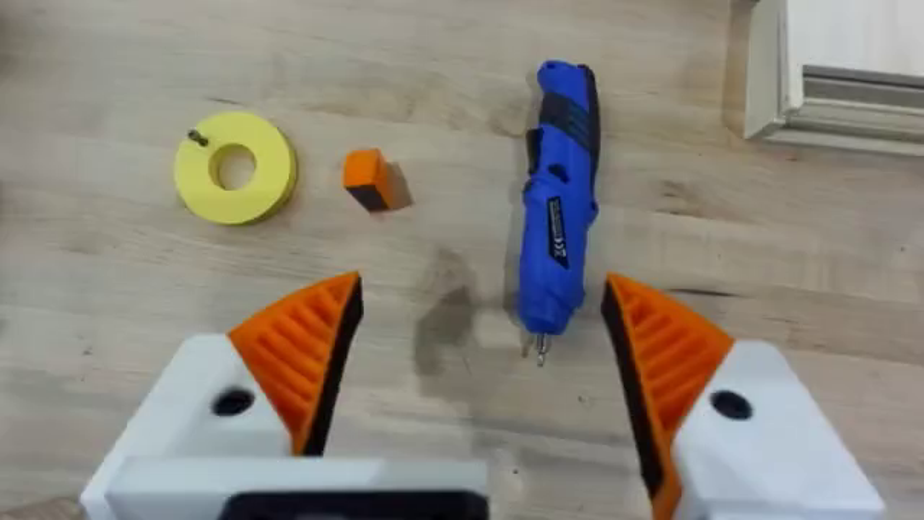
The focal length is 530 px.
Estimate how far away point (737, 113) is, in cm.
43.2
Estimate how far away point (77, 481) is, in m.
0.393
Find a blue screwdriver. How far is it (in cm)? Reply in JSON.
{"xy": [563, 143], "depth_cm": 38.8}
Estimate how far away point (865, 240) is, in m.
0.420
